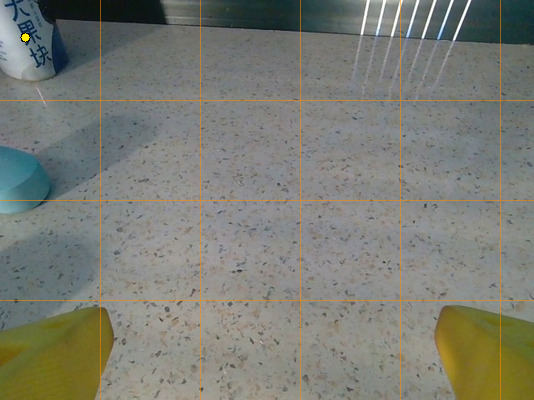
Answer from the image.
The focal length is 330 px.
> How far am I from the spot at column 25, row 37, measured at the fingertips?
35.7 cm
